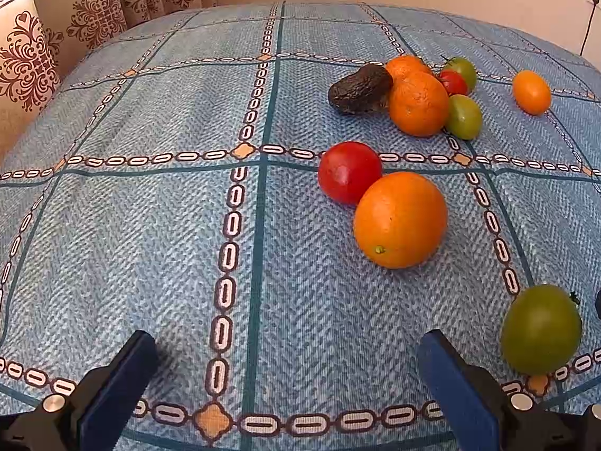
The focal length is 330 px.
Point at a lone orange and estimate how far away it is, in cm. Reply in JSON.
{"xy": [531, 91], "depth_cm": 19.6}
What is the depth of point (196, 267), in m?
0.139
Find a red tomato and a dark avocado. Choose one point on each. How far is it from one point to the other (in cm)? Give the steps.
Red tomato: at (349, 172), depth ≈ 14.4 cm
Dark avocado: at (359, 90), depth ≈ 17.8 cm
Difference in the image plane ≈ 6.2 cm
Depth difference = 17.8 - 14.4 = 3.4 cm
Distance = √(difference in the image plane² + depth difference²) = √(6.2² + 3.4²) = 7.1 cm
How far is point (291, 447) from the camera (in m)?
0.094
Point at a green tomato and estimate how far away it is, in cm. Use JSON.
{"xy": [540, 329], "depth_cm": 8.9}
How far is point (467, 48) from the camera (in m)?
0.286
